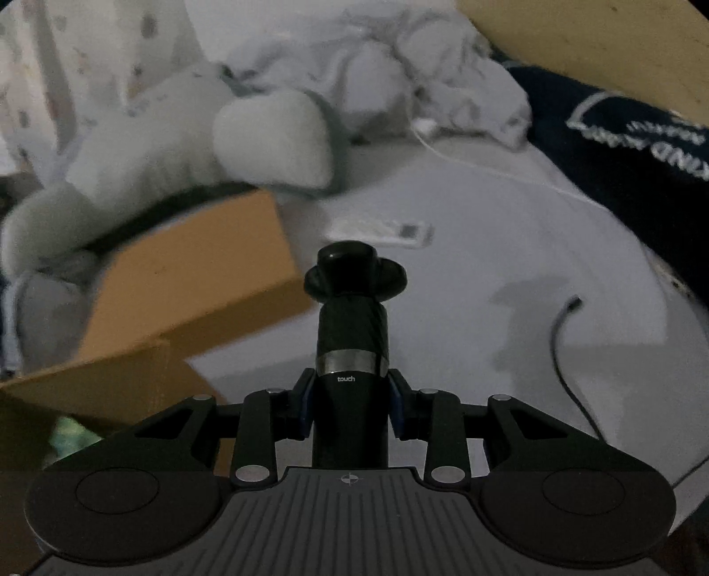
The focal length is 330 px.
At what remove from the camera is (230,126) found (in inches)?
19.91

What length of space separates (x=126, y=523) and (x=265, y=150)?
54.2 cm

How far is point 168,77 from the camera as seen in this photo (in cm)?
94.2

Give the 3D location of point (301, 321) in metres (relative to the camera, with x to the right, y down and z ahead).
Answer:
(-0.052, 0.024, 0.341)

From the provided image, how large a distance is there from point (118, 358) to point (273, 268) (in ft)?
0.597

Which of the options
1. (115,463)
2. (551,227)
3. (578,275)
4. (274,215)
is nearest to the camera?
(115,463)

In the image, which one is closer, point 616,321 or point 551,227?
point 616,321

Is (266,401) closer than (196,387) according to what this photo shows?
Yes

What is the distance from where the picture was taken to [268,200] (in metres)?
0.465

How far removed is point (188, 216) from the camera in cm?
61.0

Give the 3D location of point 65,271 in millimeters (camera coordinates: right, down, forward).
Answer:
(-571, -54, 482)

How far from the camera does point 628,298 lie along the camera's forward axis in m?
0.255

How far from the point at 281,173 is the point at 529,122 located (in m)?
0.506

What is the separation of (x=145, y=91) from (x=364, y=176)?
582 mm

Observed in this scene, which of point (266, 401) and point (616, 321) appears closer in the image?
point (266, 401)

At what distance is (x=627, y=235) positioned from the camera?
31.6cm

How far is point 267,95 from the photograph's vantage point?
491 mm

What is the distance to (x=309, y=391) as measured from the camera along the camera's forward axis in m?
0.109

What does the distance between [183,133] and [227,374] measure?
0.475 meters

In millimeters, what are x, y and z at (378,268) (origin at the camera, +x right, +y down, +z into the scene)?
(11, -13, 141)

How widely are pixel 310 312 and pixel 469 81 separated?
0.713 meters

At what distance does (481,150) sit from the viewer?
1.875 ft

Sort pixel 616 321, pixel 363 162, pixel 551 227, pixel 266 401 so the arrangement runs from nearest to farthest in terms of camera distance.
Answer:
pixel 266 401 < pixel 616 321 < pixel 551 227 < pixel 363 162
